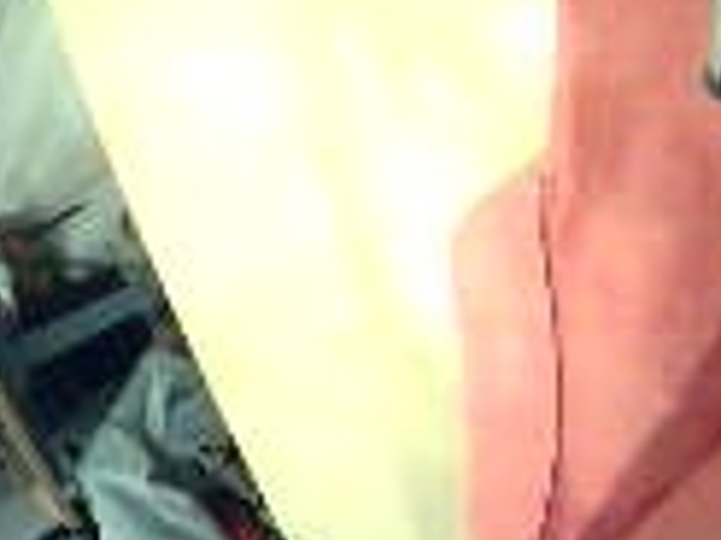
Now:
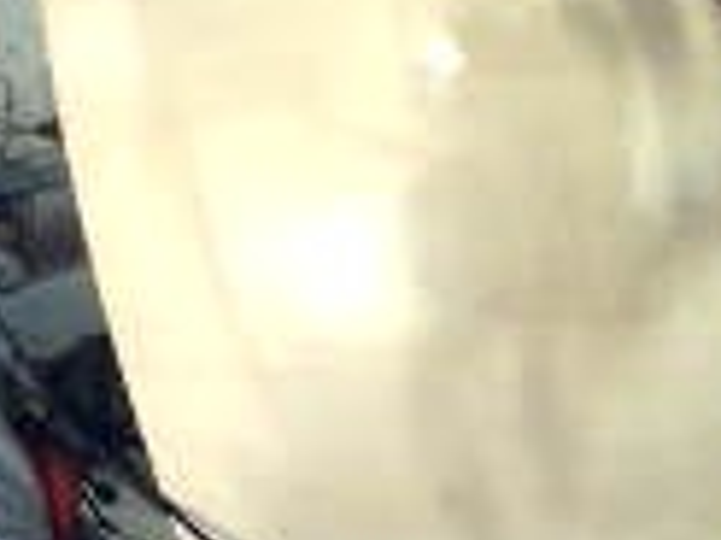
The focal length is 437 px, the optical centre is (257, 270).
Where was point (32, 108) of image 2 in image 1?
hidden
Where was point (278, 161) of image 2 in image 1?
[406, 537]
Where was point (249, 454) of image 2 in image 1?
out of view
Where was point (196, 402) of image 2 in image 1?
out of view
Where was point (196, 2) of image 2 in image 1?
[334, 433]
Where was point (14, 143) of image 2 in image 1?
hidden
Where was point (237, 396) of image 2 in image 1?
out of view
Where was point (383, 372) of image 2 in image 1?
out of view
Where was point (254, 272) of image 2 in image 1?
out of view
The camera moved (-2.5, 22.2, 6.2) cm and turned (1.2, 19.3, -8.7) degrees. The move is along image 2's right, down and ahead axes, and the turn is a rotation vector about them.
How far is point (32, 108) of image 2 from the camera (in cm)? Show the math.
Same point in image 1: hidden, so can't triangulate
Depth by eye ≈ 130.9 cm
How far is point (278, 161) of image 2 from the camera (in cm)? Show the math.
Same point in image 1: (406, 537)
Lens distortion: too large to triangulate
Depth by eye ≈ 18.3 cm
